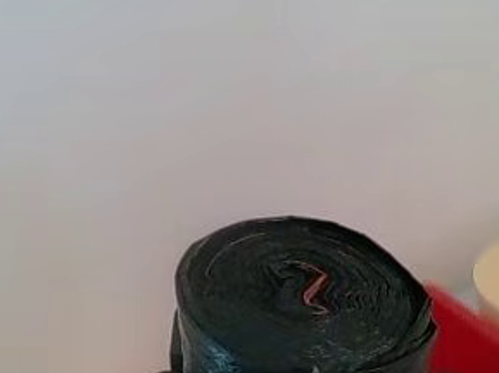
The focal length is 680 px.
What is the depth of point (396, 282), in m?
0.14
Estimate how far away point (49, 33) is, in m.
0.34
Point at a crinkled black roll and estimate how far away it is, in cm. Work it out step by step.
Pixel: (306, 325)
Edge pixels: (181, 346), (431, 340)
Apparent size = sqrt((431 - 181)^2 + (346 - 340)^2) = 250 px
Actual size: about 4.7 cm
Depth = focal length * actual size / apparent size = 680 * 4.7 / 250 = 12.8 cm
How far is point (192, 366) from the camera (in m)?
0.13
